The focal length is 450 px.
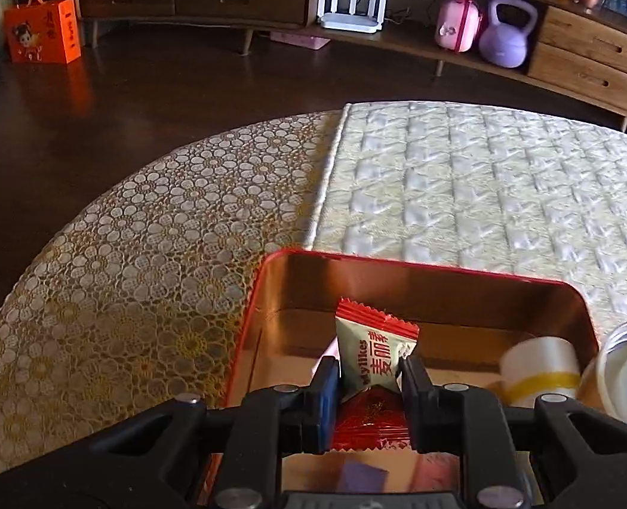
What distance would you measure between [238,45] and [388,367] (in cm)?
192.0

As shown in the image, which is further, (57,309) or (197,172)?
(197,172)

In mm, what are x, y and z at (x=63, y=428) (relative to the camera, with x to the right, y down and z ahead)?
(-153, 102, 224)

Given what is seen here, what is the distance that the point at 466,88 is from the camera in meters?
1.57

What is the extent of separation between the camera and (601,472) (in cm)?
5.6

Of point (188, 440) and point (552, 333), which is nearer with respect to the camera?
point (188, 440)

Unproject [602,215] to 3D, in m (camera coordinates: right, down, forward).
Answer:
(0.279, -0.039, 0.369)

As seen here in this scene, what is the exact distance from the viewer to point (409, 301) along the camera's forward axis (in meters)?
0.26

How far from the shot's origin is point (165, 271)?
310 mm

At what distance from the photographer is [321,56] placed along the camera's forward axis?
5.693 feet

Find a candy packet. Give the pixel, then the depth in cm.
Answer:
(375,352), 14.9 cm

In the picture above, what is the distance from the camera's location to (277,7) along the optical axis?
1.50 meters

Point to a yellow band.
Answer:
[549,382]

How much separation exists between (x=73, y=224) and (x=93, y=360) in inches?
5.45

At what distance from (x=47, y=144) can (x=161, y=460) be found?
1581mm

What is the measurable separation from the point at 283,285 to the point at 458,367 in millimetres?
114

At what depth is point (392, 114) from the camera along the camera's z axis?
0.46 metres

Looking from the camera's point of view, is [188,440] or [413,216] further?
[413,216]

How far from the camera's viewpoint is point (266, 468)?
6.8cm
